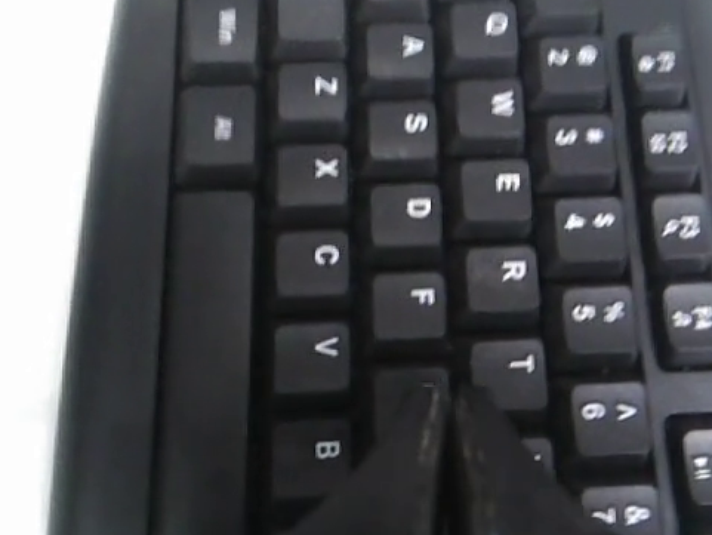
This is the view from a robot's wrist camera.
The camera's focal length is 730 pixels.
Up or down in image to aim the fingers at the keyboard at pixel [388, 169] = up
fingertip plane to the keyboard at pixel [388, 169] (cm) = 5
the keyboard at pixel [388, 169] offset from gripper (L/R) (cm; positive means right) = -1
